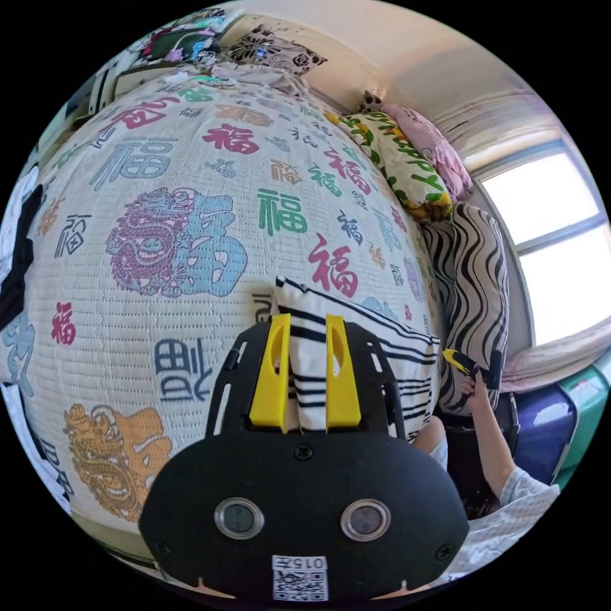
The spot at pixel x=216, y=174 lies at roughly 249 mm from the camera.
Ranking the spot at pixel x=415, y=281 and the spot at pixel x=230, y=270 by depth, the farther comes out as the spot at pixel x=415, y=281.
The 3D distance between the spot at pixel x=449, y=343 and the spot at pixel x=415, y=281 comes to 366 mm.
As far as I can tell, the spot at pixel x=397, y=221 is 691 mm from the camera.
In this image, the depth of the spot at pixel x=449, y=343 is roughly 684 mm.
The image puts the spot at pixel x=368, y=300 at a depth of 398 mm.
